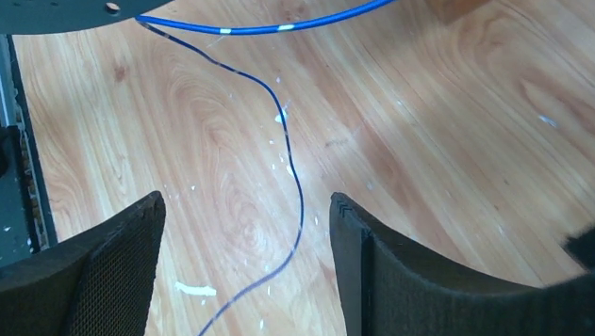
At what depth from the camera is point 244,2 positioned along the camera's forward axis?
326 millimetres

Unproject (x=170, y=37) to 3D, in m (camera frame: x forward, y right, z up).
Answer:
(0.346, -0.113, 0.116)

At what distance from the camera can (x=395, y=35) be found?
10.82 inches

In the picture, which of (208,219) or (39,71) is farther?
(39,71)

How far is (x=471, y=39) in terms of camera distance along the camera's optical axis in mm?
257

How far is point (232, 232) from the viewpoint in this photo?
0.283m

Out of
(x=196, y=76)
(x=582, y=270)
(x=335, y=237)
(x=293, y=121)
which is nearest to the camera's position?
(x=335, y=237)

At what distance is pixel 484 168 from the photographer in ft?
0.783

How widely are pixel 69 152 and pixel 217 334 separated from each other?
22.0cm

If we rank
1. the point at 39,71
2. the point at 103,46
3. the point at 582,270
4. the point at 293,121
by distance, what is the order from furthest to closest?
the point at 39,71 → the point at 103,46 → the point at 293,121 → the point at 582,270

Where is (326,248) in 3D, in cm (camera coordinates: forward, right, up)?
(25.9, 1.8, -5.0)

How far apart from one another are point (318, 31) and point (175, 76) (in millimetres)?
126

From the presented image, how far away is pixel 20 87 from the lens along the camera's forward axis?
16.19 inches

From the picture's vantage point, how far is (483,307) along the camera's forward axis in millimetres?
50

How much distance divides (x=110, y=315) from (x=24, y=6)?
0.082m

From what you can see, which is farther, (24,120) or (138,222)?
(24,120)

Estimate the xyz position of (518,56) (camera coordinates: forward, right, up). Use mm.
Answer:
(246, 129, 66)

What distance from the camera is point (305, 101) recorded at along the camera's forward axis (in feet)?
0.941

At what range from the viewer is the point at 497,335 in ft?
0.173

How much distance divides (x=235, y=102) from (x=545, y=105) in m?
0.200

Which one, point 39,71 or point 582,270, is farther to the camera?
point 39,71

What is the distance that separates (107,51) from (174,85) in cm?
9.8

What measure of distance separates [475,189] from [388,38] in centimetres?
11.4
